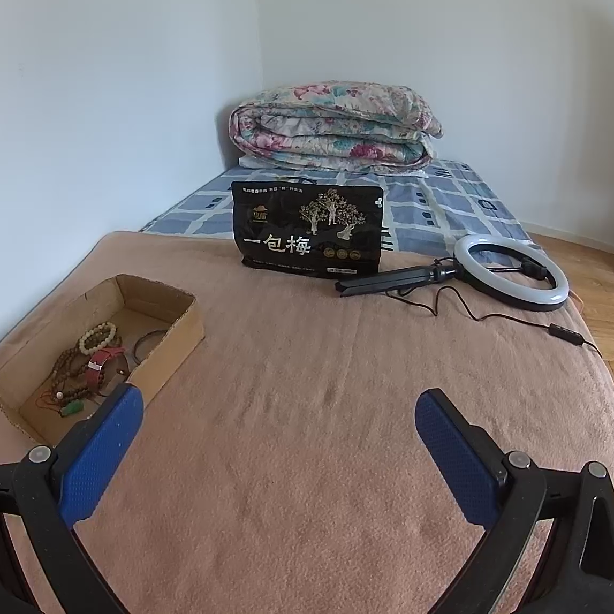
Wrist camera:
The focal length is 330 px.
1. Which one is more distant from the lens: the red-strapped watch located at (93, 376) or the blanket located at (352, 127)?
The blanket.
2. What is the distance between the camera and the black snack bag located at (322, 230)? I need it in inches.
19.3 in.
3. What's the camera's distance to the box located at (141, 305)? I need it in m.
0.462 m.
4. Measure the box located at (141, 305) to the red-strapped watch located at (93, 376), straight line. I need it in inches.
6.7 in.
